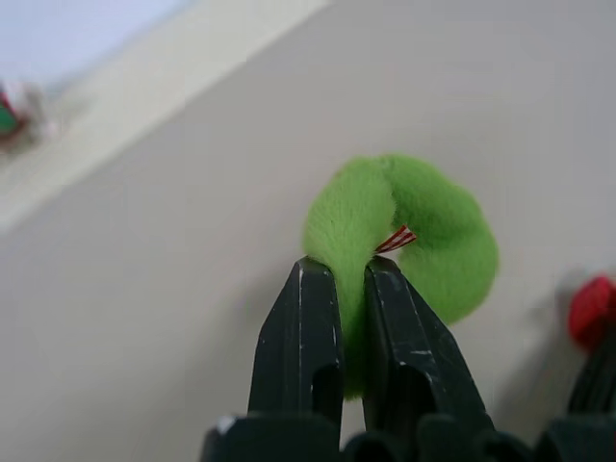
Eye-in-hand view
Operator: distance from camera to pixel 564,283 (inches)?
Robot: 5.9 inches
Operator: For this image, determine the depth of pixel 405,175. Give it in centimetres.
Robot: 10.1 centimetres
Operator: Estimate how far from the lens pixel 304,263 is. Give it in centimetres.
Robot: 8.6 centimetres
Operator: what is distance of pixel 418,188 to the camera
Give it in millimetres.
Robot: 101 millimetres
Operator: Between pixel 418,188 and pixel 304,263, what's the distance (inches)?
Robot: 1.5 inches
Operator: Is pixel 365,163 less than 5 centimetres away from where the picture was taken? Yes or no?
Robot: No
